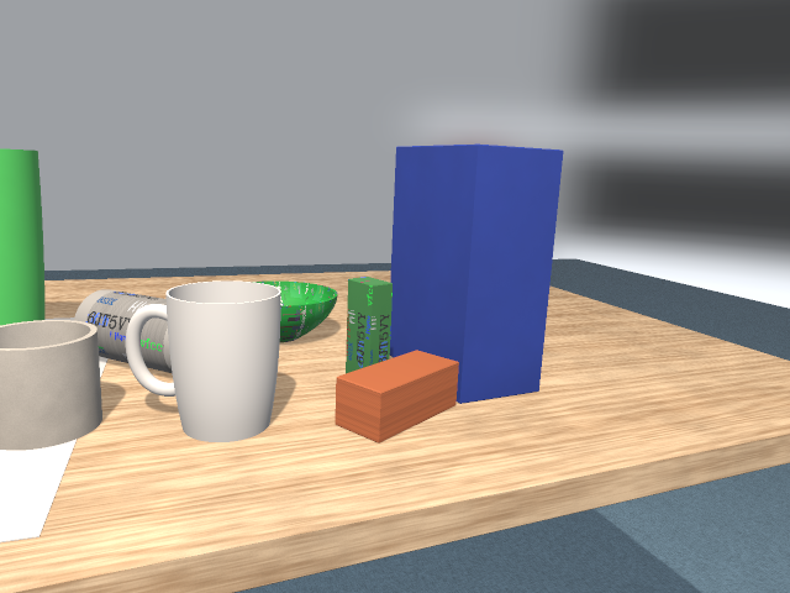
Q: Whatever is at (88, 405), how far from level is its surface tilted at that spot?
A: 90 degrees
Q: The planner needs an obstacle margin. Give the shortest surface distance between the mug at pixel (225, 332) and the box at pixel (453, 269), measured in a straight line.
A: 142 mm
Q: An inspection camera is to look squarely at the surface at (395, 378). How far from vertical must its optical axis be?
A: 1 degree
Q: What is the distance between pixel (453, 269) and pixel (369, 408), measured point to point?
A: 138 mm
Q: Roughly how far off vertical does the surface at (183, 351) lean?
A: 3 degrees
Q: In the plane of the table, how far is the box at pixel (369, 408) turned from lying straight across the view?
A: 50 degrees
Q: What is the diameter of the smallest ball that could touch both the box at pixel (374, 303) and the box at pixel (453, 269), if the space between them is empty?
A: 32 mm
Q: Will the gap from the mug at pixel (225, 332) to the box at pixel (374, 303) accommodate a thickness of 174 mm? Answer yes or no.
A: No
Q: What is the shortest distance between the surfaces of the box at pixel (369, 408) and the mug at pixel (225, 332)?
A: 42 mm
